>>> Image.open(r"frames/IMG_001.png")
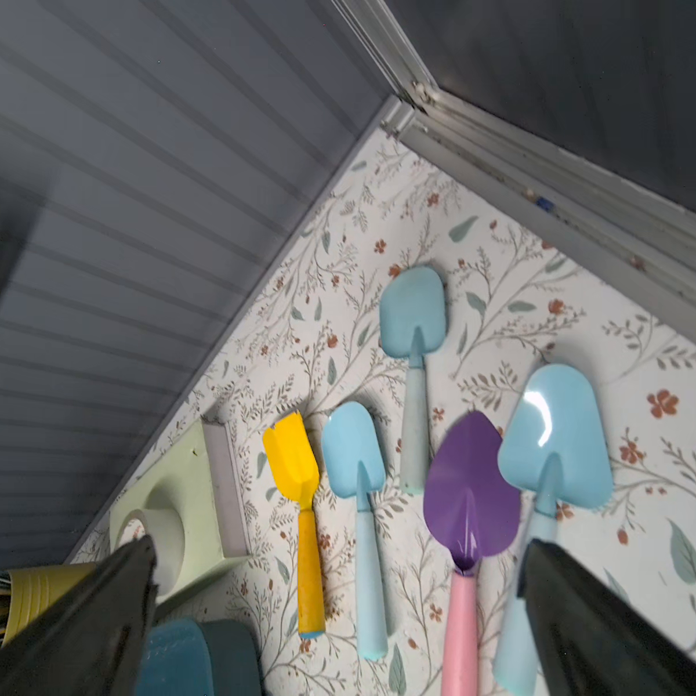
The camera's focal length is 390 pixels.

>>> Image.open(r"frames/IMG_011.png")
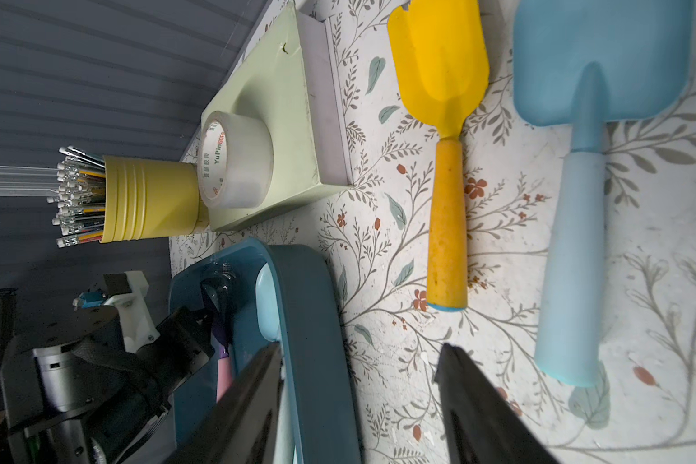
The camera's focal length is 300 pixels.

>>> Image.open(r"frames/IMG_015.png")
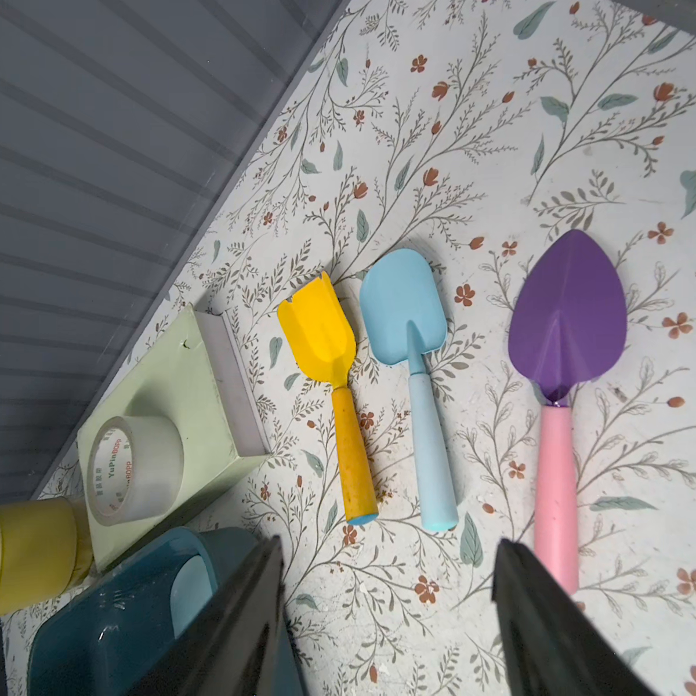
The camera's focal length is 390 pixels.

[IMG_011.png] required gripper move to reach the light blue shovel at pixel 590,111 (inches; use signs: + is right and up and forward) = 4, 2, 4
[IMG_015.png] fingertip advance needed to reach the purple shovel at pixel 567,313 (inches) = 6
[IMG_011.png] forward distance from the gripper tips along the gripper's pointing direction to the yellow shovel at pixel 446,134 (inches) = 6
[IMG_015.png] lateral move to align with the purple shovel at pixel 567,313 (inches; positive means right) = 4
